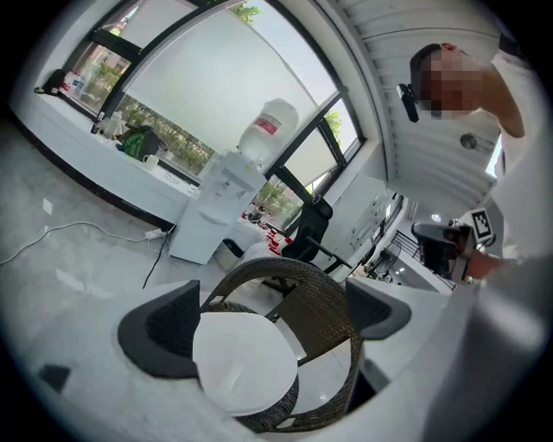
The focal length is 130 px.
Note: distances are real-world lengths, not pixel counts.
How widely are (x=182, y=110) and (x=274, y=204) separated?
4.736ft

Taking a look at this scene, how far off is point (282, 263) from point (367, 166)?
2.14 m

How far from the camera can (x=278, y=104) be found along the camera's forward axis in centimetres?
65.7

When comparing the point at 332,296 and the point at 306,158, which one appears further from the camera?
the point at 306,158

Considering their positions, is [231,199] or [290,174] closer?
[231,199]

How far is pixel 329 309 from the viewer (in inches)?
16.19

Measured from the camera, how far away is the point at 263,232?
1409mm

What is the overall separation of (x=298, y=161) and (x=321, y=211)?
2.415 ft

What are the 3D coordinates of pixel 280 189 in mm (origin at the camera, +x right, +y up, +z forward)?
(51, 370, 1665)

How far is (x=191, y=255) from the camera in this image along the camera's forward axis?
0.83 m

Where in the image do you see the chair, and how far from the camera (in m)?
(321,315), 0.407 m

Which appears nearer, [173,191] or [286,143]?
[173,191]

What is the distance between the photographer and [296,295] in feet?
1.55

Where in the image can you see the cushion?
[246, 363]

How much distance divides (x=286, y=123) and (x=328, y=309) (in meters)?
1.01

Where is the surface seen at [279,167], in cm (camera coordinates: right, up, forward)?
(3.4, 56.5, 138.9)

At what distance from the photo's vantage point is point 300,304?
454mm

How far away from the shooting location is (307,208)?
4.228 ft

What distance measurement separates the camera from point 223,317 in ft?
1.08
